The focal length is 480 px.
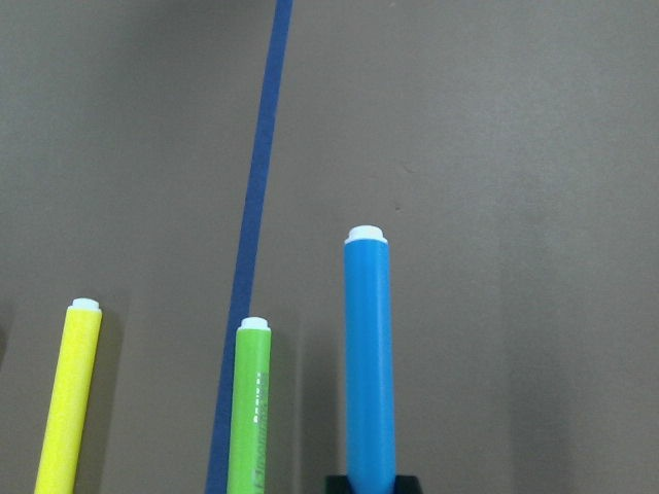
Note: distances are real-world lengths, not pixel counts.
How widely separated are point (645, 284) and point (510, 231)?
0.06m

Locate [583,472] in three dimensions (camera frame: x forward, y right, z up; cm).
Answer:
(19.4, 10.4, -9.3)

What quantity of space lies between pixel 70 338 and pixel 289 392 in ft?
0.35

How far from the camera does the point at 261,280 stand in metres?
0.23

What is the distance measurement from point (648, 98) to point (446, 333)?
6.30 inches

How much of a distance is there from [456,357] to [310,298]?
0.07 metres

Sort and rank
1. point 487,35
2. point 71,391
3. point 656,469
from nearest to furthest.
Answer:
point 656,469, point 71,391, point 487,35

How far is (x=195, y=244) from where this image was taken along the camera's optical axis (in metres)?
0.24

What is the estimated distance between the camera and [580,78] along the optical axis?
248 mm

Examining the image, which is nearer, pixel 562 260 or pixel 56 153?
pixel 562 260

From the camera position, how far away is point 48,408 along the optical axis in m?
0.23

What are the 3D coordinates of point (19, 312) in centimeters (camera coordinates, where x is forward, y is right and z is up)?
(24.4, -16.0, -3.5)

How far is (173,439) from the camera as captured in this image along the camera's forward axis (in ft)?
0.71

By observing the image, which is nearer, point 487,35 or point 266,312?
point 266,312

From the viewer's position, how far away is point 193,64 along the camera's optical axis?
281 millimetres

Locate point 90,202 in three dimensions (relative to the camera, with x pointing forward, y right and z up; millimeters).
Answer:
(260, -131, 24)

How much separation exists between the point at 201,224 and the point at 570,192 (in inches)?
7.30

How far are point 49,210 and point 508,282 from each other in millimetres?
243

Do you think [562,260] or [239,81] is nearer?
[562,260]

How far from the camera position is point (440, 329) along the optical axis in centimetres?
21.8

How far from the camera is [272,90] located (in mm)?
269

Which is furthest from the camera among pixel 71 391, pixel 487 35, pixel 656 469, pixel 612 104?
pixel 487 35

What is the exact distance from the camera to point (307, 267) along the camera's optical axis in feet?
0.77
